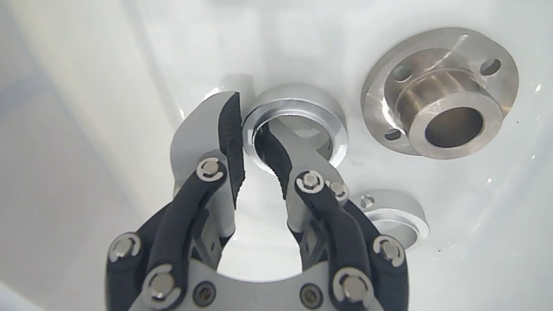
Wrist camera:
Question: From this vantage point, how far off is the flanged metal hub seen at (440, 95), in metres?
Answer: 0.082

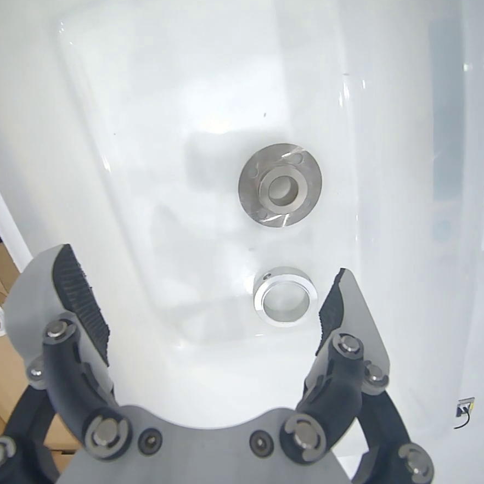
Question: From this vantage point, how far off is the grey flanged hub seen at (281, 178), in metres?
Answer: 0.164

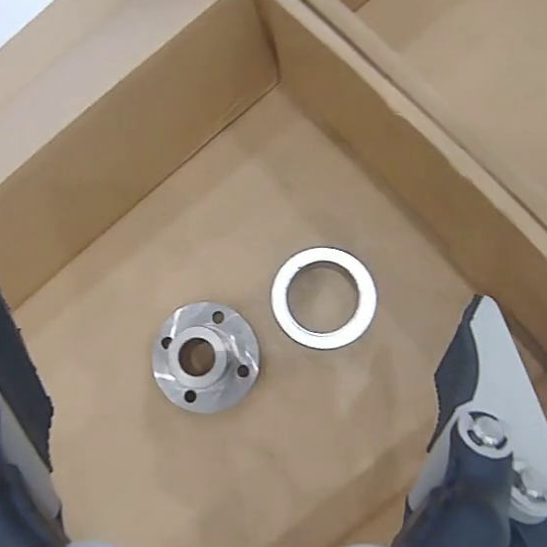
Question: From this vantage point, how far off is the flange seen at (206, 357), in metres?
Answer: 0.237

